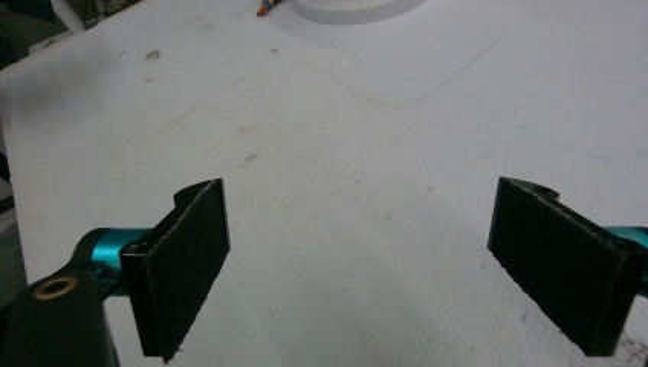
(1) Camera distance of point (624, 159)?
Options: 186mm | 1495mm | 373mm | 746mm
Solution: 186mm
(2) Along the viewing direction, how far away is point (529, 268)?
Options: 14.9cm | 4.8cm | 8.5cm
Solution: 8.5cm
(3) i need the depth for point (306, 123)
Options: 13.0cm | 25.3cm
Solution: 25.3cm
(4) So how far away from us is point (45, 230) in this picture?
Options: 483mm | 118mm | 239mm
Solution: 239mm
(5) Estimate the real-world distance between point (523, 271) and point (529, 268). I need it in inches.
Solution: 0.1in
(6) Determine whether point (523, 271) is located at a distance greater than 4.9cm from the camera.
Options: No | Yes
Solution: Yes
